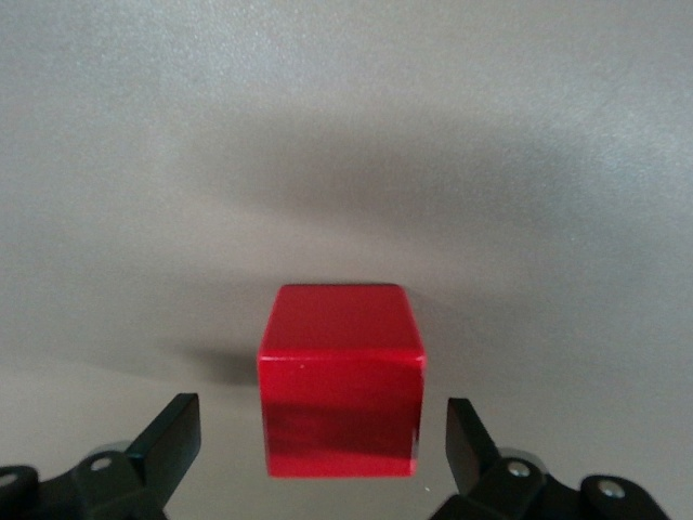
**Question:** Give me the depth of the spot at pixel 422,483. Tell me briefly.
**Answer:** Estimated at 0.204 m.

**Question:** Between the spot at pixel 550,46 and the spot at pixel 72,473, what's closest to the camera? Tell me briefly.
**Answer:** That's the spot at pixel 72,473.

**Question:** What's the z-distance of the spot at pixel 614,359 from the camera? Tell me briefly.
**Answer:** Looks like 0.179 m.

